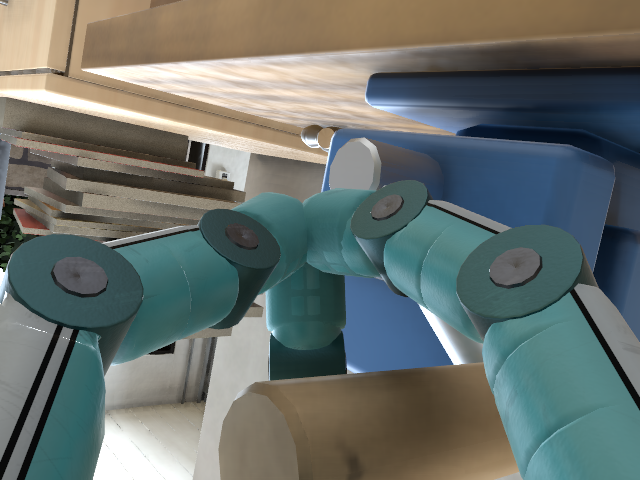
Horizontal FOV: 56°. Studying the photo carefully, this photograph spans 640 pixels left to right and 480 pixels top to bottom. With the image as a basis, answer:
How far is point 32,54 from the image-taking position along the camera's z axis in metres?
0.631

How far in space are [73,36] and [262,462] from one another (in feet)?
1.973

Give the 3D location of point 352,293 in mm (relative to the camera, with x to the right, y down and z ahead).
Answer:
(13, 21, 231)

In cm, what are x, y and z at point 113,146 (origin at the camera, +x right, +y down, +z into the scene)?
(-33.6, -15.2, 97.7)

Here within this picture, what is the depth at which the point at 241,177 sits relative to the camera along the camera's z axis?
3427mm

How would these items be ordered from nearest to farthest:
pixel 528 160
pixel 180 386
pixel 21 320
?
pixel 21 320, pixel 528 160, pixel 180 386

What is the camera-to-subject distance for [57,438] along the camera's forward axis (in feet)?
0.209

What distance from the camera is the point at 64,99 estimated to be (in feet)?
2.110

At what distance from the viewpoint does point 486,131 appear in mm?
251

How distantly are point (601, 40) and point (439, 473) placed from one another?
0.427ft

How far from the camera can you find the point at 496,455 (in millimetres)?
121

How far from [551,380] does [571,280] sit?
0.016 m

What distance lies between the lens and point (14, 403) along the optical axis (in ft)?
0.208

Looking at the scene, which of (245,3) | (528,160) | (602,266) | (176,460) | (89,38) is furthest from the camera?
(176,460)

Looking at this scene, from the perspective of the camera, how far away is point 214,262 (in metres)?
0.102

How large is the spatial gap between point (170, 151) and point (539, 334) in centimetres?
101.8

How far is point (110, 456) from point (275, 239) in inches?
116.00

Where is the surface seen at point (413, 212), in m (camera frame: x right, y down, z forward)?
(0.017, -0.005, 0.110)

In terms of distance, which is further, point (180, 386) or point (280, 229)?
point (180, 386)

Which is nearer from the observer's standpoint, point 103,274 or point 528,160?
point 103,274

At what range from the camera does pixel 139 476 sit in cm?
261.0
